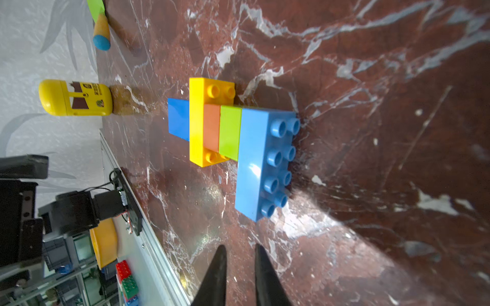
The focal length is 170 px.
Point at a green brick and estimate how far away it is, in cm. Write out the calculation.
Location: (230, 119)
Edge pixels: (227, 157), (231, 106)
Span in pixels = √((231 - 227)² + (157 - 106)²) = 51 px
Actual span ≈ 3.2 cm
Distance = focal length · actual span / span in pixels = 170 · 3.2 / 51 = 10.7 cm
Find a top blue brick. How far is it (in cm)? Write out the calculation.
Location: (269, 128)
Edge pixels: (261, 217), (271, 109)
Span in pixels = √((271 - 261)² + (217 - 109)²) = 108 px
Actual span ≈ 6.2 cm
Distance = focal length · actual span / span in pixels = 170 · 6.2 / 108 = 9.8 cm
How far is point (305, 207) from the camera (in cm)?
11.7
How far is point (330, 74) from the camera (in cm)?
9.5
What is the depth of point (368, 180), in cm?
9.0
